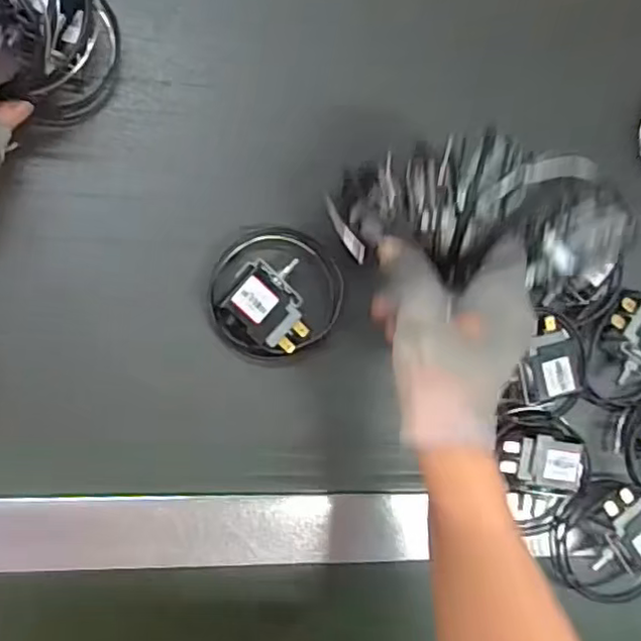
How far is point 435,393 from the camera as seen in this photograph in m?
0.344

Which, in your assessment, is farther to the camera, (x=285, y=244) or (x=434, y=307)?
(x=285, y=244)

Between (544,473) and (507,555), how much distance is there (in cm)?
14.1

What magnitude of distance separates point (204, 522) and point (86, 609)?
0.314 ft

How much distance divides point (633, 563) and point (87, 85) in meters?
0.485

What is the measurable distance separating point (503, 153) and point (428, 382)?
132 millimetres

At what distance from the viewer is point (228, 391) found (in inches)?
21.07

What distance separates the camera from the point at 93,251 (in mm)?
486

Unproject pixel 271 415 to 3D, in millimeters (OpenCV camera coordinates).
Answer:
(-44, 81, 533)

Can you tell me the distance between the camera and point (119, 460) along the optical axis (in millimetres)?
523

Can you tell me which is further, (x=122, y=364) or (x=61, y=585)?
(x=122, y=364)

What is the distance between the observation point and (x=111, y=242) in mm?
488

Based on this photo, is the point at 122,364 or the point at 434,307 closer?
the point at 434,307

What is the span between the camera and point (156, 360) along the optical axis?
1.727ft

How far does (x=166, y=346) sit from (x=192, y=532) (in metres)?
0.172

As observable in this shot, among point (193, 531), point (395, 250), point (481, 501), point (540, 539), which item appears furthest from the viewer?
point (540, 539)

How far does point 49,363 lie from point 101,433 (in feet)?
0.246

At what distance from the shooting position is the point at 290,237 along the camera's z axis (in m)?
0.422

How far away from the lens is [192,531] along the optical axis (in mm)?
412

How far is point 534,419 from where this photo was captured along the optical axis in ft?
1.556

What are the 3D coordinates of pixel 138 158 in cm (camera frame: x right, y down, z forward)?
(-13.3, -11.6, 45.0)

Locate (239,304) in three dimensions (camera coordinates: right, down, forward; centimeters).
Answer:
(-5.2, -0.9, 39.6)

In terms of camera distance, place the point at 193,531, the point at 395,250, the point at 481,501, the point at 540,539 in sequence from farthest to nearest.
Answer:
the point at 540,539, the point at 193,531, the point at 395,250, the point at 481,501
